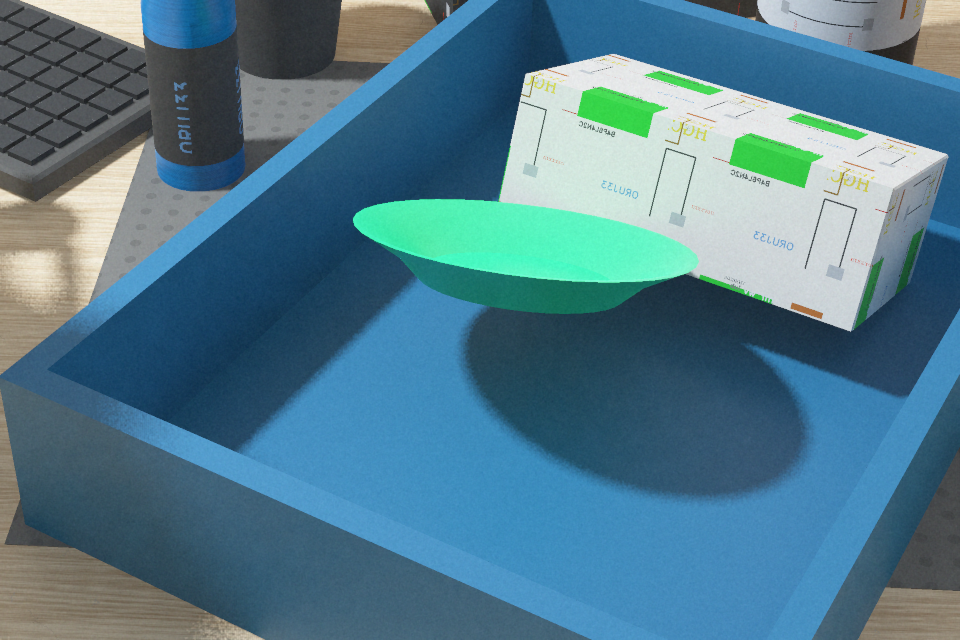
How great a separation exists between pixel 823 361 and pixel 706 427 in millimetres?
72

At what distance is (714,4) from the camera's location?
3.307ft

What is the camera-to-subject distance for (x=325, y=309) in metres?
0.786

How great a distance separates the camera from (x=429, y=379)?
0.750 meters

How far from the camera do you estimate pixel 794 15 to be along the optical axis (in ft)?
2.994

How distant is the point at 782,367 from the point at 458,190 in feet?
0.638

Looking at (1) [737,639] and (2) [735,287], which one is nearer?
(1) [737,639]

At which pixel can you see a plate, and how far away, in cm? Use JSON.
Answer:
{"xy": [524, 252], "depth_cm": 75.3}

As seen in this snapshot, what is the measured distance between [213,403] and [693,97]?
0.258 m

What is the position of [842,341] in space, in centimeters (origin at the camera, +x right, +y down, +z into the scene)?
(16.2, 1.0, 77.9)

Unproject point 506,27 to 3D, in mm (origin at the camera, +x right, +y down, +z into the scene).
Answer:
(13, -149, 890)

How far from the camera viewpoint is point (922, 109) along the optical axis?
0.827 metres

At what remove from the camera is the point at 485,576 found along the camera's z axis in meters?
0.563

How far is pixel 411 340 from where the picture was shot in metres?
0.771

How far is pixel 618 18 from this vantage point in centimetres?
88.6

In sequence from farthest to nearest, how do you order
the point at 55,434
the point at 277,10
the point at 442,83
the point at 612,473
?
the point at 277,10, the point at 442,83, the point at 612,473, the point at 55,434

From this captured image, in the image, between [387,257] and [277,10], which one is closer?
[387,257]

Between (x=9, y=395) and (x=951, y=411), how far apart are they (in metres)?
0.352
